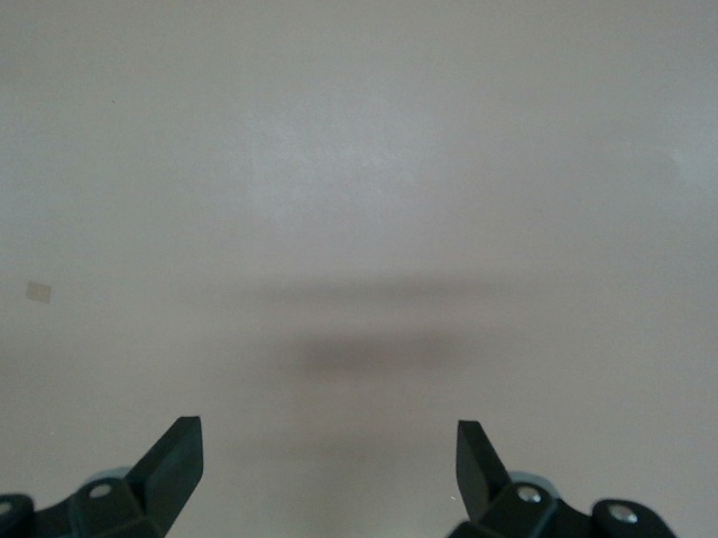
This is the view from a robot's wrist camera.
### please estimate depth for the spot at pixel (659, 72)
Its depth is about 54.3 cm.

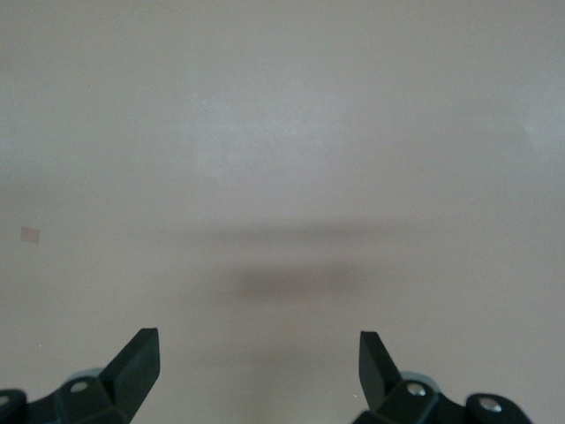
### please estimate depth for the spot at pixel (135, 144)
Its depth is about 54.8 cm.

